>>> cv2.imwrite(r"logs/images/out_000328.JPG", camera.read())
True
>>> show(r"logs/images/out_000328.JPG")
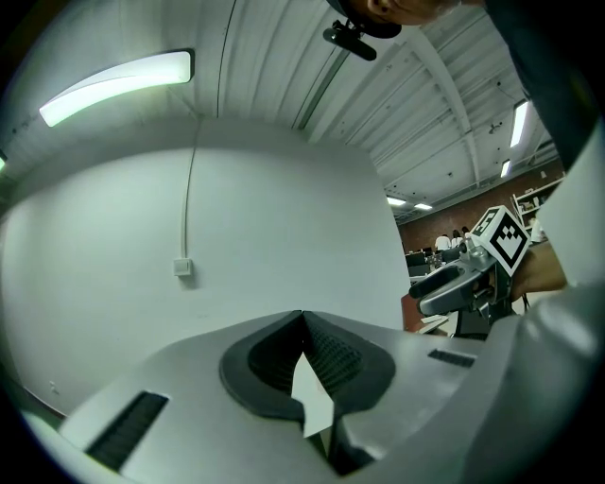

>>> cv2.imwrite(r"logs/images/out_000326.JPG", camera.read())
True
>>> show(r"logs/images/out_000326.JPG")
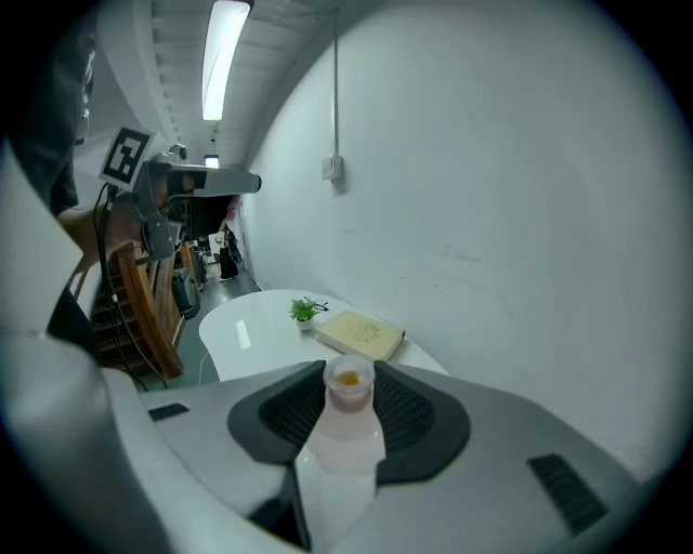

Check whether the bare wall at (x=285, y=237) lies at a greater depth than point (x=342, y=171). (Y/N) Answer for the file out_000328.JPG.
N
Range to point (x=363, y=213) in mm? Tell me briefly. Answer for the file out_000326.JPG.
It's roughly 550 millimetres from the lens.
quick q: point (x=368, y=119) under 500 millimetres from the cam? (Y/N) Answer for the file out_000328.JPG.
N
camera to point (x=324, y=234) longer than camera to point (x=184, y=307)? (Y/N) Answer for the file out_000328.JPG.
Y
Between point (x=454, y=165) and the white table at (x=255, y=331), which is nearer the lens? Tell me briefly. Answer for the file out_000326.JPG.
Point (x=454, y=165) is closer to the camera.
